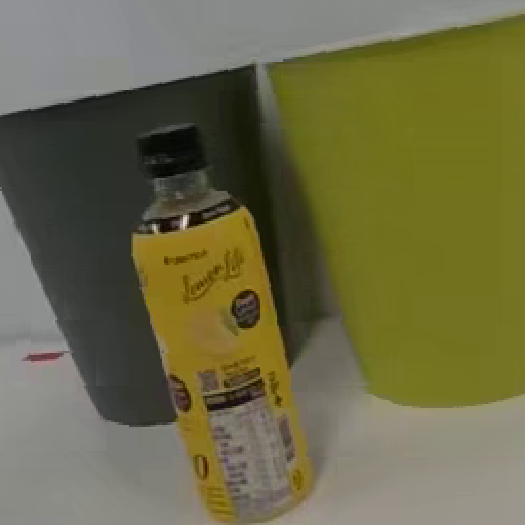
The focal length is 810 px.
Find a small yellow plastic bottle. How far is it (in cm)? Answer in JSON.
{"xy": [222, 351], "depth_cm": 39.6}
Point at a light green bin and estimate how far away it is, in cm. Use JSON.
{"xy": [448, 202], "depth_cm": 46.0}
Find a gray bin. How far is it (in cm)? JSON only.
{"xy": [117, 243], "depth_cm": 51.1}
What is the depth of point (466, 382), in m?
0.512
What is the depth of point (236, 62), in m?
0.652
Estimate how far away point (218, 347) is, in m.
0.395
